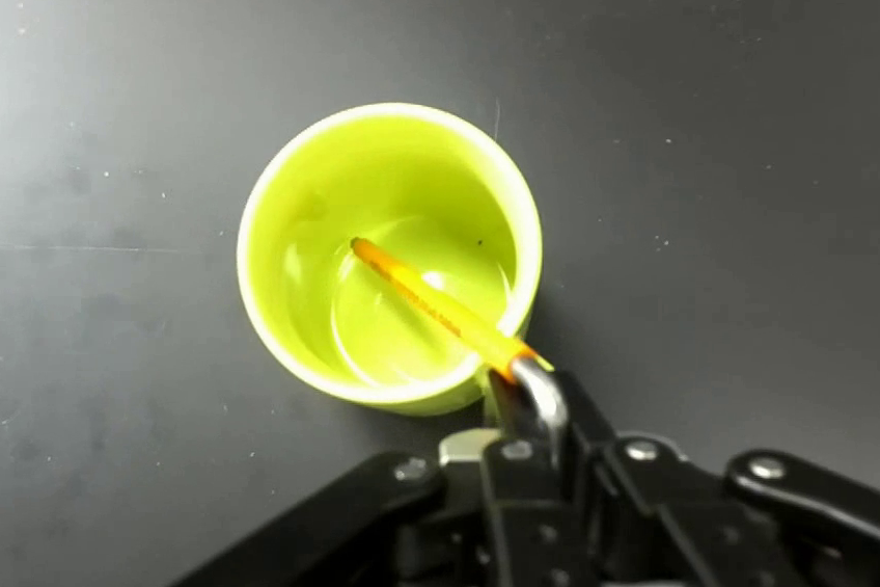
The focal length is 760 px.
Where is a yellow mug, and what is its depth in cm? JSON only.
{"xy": [397, 153], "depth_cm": 23.9}
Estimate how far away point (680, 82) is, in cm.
30.2
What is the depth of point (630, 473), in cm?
12.2
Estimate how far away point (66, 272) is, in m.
0.328
